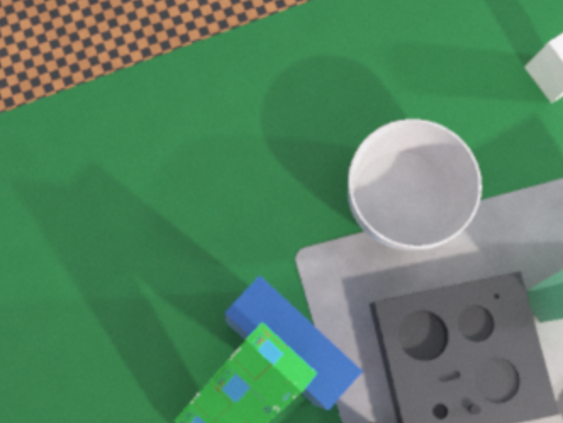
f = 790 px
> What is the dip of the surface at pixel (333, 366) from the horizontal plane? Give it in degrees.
0°
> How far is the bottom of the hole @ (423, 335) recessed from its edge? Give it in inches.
0.5 inches
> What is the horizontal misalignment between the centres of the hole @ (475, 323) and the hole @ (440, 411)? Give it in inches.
3.2 inches
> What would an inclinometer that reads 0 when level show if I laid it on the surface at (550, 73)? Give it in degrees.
90°
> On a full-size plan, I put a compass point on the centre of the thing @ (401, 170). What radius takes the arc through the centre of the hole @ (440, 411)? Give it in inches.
7.4 inches
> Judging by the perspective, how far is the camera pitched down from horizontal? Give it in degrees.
78°
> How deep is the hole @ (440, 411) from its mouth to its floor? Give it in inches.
0.4 inches
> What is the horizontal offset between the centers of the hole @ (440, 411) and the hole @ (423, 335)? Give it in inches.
2.5 inches
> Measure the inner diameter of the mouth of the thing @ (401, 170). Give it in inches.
4.2 inches
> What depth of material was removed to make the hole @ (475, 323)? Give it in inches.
0.3 inches
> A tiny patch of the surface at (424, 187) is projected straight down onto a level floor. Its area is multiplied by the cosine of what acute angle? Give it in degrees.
0°
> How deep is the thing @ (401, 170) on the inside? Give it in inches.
2.1 inches
